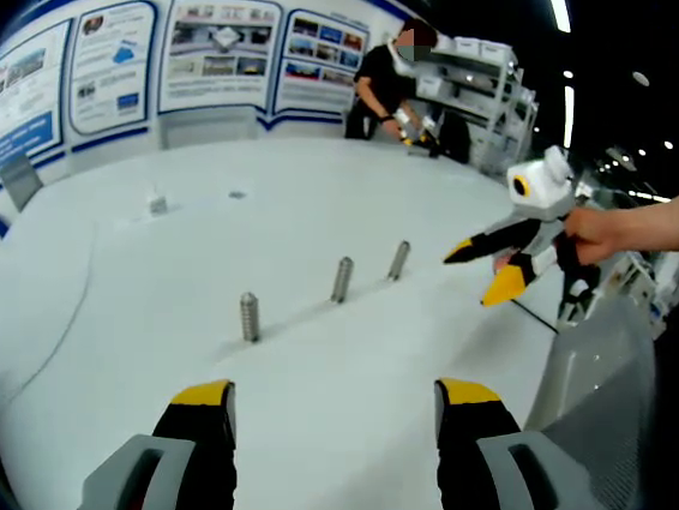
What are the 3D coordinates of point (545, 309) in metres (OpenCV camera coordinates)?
(0.396, 0.098, 0.363)

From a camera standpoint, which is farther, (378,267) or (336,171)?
(336,171)

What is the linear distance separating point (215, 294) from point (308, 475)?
8.41 inches

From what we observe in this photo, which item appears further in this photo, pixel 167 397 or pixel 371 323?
pixel 371 323

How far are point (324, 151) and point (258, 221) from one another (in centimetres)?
63.7

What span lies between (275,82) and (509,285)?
234.8 centimetres

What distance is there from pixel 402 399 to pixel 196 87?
2.22 metres

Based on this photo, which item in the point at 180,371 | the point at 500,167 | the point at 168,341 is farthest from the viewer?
the point at 500,167

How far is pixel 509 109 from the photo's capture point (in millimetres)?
1974

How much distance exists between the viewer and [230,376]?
0.19 m

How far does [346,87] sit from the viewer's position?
7.415ft

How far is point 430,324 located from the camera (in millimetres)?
290

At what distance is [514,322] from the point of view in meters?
0.32

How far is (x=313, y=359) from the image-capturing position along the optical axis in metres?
0.23

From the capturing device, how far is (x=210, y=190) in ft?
1.60

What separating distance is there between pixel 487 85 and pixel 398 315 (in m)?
4.20

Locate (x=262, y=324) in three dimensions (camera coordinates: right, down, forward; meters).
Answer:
(-0.080, 0.071, 0.247)

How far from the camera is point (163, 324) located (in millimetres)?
214

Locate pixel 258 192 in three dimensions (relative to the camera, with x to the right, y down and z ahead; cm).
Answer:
(-17.0, -13.3, 51.0)

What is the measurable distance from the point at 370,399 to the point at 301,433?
6.9 cm

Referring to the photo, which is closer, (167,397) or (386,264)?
(167,397)

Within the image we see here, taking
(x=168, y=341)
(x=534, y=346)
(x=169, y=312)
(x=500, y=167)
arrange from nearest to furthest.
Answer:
(x=168, y=341) < (x=169, y=312) < (x=534, y=346) < (x=500, y=167)

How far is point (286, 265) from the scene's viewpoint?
33.3cm
